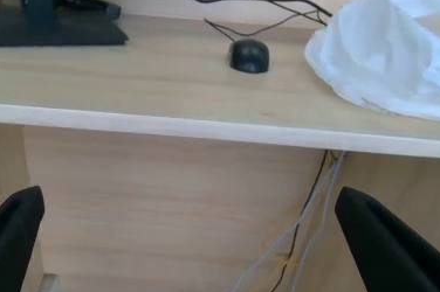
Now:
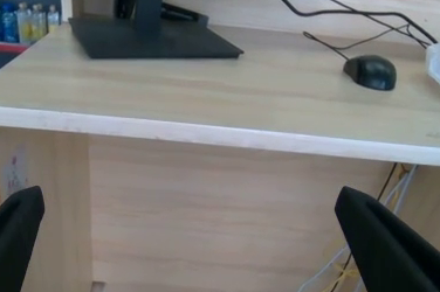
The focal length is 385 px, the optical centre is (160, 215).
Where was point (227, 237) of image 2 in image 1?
[169, 228]
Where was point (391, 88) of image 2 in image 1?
[264, 71]
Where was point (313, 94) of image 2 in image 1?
[171, 77]
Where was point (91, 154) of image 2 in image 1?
[27, 146]
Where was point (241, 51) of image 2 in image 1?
[126, 38]
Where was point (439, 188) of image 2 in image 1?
[362, 176]
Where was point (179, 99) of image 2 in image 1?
[18, 83]
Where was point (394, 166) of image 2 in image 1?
[325, 154]
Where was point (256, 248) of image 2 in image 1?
[199, 238]
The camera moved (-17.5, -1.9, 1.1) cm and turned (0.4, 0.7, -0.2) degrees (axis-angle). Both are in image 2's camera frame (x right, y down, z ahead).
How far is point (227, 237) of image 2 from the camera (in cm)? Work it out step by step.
Same point in image 1: (169, 228)
Lens distortion: small
With the camera's turn undone = (169, 228) rotated by (-0.4, -0.7, 0.2) degrees = (164, 231)
Shift in x = 164 - 227 = -63 px
Pixels from centre = 164 - 160 = 4 px
Depth = (focal length · move right - pixels from centre · move ahead) / shift = (385 · (-17.5) - 4 · 1.1) / (-63) = (-6737.5 - 4.4) / (-63) = -6741.9 / (-63) = 107.0 cm
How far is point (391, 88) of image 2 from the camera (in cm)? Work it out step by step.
Same point in image 1: (264, 71)
Lens distortion: too large to triangulate
Estimated depth ≈ 51.3 cm
